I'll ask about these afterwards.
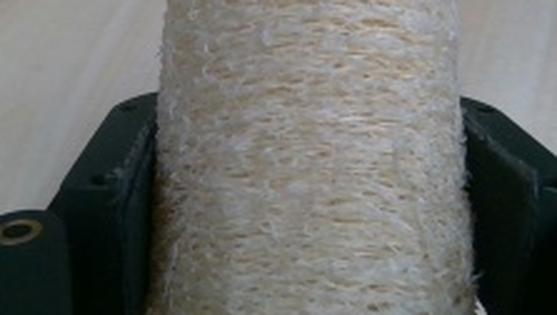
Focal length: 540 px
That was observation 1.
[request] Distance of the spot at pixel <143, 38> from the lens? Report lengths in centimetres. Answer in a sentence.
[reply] From the lens, the spot at pixel <143, 38> is about 15.7 cm away.
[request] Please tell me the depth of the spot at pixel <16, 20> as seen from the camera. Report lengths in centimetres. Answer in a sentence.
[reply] The camera is separated from the spot at pixel <16, 20> by 15.5 cm.
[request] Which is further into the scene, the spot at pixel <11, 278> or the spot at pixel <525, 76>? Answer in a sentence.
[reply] Out of the spot at pixel <11, 278> and the spot at pixel <525, 76>, the one further from the camera is the spot at pixel <525, 76>.
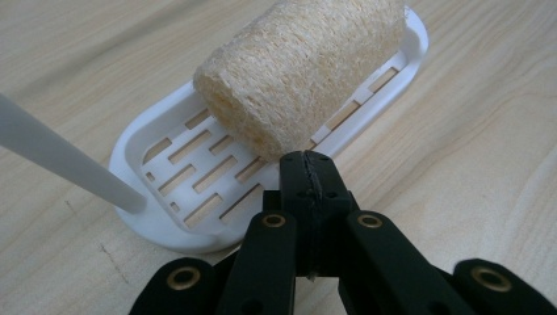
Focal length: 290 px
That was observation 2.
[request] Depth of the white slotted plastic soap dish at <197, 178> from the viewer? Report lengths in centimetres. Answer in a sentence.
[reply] The white slotted plastic soap dish at <197, 178> sits 12.3 cm from the camera.
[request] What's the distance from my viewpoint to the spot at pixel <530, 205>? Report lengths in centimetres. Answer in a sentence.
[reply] Looking through the camera, the spot at pixel <530, 205> is about 12.4 cm away.
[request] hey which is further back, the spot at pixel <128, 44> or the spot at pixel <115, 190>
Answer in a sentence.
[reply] Of the spot at pixel <128, 44> and the spot at pixel <115, 190>, the more distant from the viewpoint is the spot at pixel <128, 44>.
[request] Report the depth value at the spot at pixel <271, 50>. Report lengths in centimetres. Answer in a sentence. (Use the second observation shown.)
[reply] The scene depth at the spot at pixel <271, 50> is 9.3 cm.
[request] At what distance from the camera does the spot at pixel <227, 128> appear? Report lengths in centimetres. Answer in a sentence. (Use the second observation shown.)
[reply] Looking through the camera, the spot at pixel <227, 128> is about 11.6 cm away.
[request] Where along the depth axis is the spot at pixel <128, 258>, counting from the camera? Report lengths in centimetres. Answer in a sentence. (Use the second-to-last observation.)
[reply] The image puts the spot at pixel <128, 258> at a depth of 6.9 cm.
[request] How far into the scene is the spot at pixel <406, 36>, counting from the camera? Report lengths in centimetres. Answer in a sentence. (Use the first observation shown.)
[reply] The estimated depth of the spot at pixel <406, 36> from the camera is 6.0 cm.
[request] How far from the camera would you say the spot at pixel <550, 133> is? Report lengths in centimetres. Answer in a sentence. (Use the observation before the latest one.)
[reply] The spot at pixel <550, 133> lies at roughly 15.8 cm from the camera.
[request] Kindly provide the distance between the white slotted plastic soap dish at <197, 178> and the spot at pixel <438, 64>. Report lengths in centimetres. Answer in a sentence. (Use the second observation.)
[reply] Taking depth into account, the white slotted plastic soap dish at <197, 178> and the spot at pixel <438, 64> are 14.0 cm apart.
